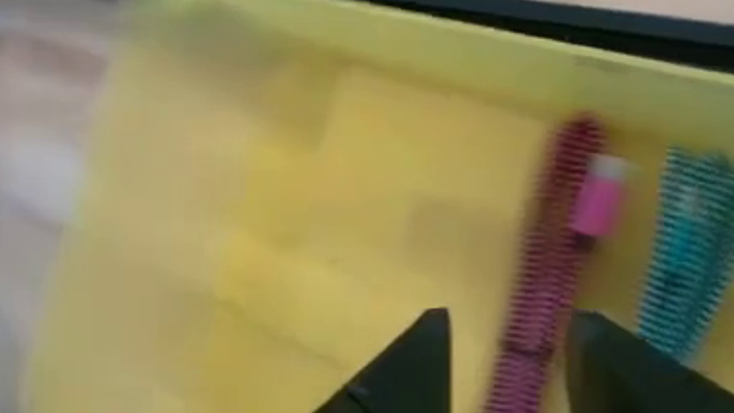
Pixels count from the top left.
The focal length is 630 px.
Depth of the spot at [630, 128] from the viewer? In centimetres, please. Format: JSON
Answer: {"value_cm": 19.8}
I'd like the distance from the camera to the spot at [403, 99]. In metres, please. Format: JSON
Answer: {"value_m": 0.258}
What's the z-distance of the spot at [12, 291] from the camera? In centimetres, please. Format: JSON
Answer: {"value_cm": 41.6}
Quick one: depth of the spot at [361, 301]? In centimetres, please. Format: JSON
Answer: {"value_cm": 25.7}
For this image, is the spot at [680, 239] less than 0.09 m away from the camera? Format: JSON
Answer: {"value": false}
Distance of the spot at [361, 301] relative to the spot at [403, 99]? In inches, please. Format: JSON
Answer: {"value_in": 3.3}
